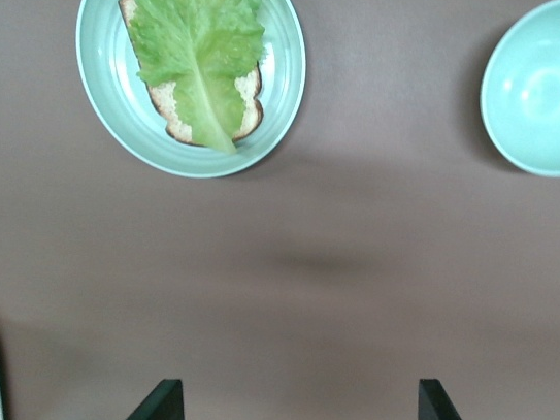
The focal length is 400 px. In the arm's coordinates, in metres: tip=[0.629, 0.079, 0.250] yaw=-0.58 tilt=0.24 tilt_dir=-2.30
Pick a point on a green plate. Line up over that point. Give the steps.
Green plate: at (116, 92)
Spot straight below the gripper: (325, 216)
Error right in the picture ≈ -0.190 m
Error up in the picture ≈ 0.123 m
Picture right, in the arm's axes = (cos(yaw), sin(yaw)) = (cos(-0.58), sin(-0.58)) = (0.836, -0.548)
Picture up, in the arm's axes = (-sin(yaw), cos(yaw)) = (0.548, 0.836)
Move = error right × picture right + error up × picture up = -0.190 × (0.836, -0.548) + 0.123 × (0.548, 0.836) = (-0.091, 0.207) m
New position = tip + move = (0.629, 0.079) + (-0.091, 0.207) = (0.538, 0.286) m
Distance to move = √((-0.091)² + 0.207²) = 0.226 m
Lined up before moving (within 0.02 m)? 0.226 ≥ 0.02, so no
